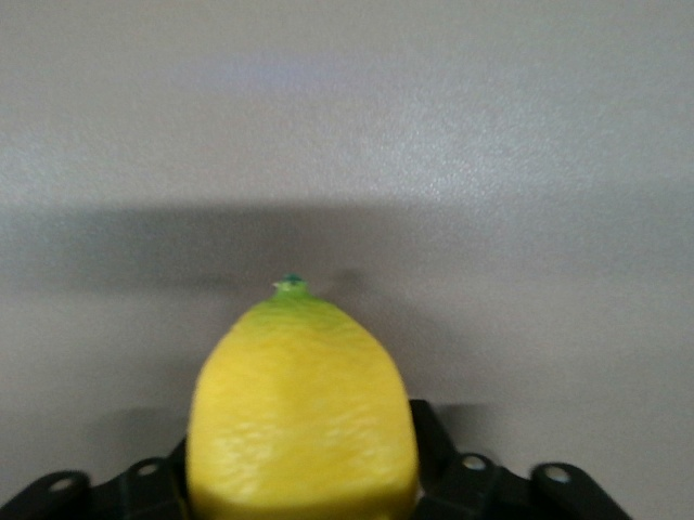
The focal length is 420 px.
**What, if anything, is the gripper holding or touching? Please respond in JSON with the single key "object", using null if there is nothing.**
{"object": "lemon"}

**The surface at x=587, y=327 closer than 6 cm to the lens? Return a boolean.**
False

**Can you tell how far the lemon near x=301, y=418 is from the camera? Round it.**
9 cm.

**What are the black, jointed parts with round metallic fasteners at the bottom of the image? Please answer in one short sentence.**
They are the fingers of the gripper.

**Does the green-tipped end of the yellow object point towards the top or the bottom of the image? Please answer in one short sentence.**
The green-tipped end points towards the top of the image.

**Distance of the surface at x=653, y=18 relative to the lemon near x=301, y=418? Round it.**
15 cm.

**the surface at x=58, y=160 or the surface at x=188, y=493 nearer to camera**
The surface at x=188, y=493.

